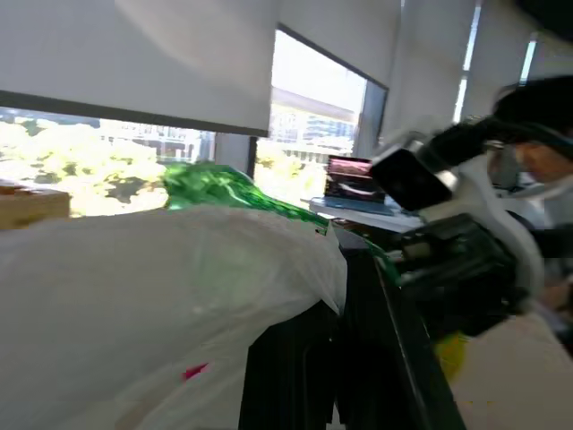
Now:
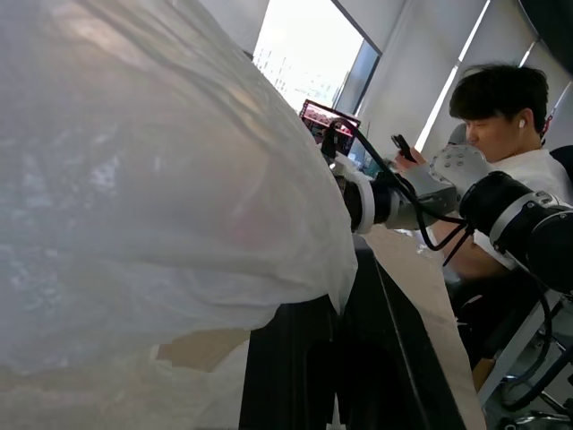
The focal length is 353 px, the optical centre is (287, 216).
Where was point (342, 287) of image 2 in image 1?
moved
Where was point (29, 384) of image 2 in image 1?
out of view
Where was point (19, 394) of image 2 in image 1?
out of view
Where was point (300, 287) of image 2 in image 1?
moved
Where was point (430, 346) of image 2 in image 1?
on the gripper
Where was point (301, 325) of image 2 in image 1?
on the gripper
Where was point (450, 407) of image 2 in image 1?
on the gripper
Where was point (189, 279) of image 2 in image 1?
out of view
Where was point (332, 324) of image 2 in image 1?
on the gripper
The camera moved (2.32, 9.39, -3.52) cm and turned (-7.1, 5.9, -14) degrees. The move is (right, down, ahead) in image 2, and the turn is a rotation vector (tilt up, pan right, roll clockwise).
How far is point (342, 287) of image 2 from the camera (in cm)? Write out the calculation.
Match in image 1: it moved, so can't triangulate
Depth by eye ≈ 6.5 cm
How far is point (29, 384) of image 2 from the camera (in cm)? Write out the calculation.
Match in image 1: out of view, so can't triangulate
Depth by eye ≈ 11.7 cm
